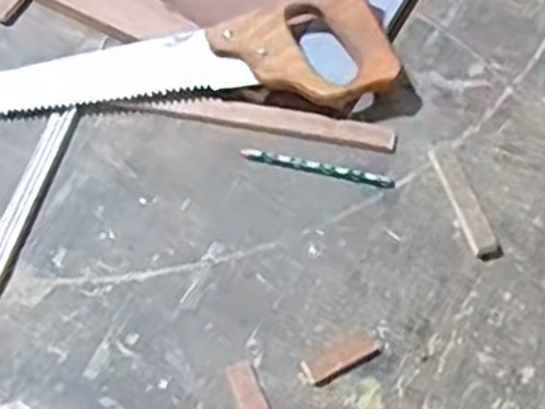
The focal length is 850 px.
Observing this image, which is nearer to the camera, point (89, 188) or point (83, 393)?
point (83, 393)

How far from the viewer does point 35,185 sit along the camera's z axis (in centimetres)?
69.3

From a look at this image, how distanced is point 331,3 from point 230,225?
0.676 ft

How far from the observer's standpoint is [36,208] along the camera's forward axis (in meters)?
0.684

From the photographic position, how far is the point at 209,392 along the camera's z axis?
623 mm

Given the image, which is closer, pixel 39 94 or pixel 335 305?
pixel 335 305

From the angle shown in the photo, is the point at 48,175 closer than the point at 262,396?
No

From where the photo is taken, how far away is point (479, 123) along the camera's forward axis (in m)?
0.722

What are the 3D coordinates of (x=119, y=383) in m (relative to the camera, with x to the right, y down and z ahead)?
(-0.113, 0.132, 0.628)

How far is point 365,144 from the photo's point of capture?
713mm

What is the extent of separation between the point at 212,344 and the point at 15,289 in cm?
16.0

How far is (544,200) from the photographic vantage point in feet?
2.259

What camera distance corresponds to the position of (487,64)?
2.457 feet

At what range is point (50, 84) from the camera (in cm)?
73.3

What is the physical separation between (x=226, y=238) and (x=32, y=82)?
0.224m

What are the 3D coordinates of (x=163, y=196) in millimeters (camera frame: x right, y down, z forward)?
(-89, -6, 697)

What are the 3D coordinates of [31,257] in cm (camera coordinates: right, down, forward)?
(-18.9, 4.2, 66.6)

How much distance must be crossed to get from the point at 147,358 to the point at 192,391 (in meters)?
0.043

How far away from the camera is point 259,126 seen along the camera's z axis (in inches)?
28.36

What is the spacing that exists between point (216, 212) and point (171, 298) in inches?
3.18

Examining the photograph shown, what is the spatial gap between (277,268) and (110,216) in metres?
0.142
